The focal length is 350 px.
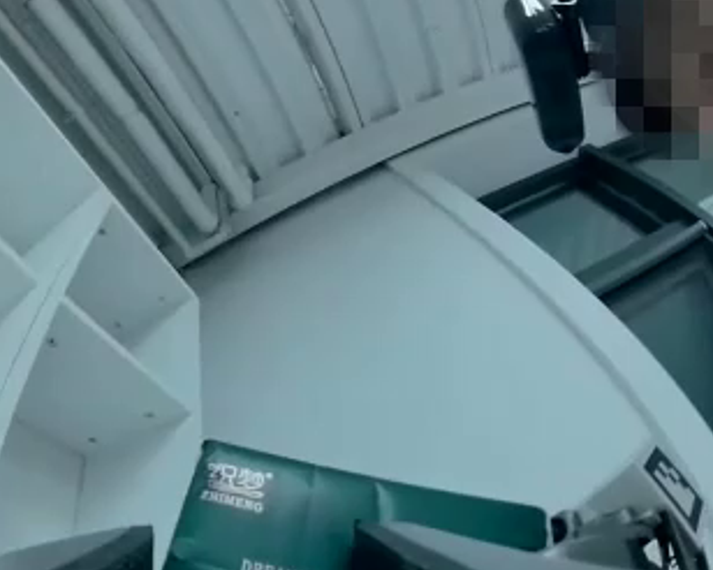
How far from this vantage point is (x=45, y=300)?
28.7 centimetres

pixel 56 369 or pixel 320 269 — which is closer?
pixel 56 369

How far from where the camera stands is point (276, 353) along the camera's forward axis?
100.6 centimetres

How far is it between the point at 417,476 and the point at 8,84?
1.053 m

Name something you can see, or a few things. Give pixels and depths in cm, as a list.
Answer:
- green pack (272,568): 7.3 cm

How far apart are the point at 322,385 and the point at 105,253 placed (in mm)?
611

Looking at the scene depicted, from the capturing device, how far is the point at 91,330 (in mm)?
341

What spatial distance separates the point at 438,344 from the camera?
0.893 meters

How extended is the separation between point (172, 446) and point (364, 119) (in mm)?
1724

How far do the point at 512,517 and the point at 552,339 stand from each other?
0.823 metres

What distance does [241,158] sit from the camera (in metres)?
1.577

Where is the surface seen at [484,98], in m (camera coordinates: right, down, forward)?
(0.625, -0.878, 1.659)

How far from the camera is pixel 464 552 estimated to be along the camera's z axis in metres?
0.061

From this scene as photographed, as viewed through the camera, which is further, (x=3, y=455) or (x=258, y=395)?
(x=258, y=395)

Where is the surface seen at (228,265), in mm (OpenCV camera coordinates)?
(-537, -98, 1435)

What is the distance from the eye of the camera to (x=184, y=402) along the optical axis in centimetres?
47.1

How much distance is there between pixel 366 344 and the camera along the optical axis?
94.9 cm
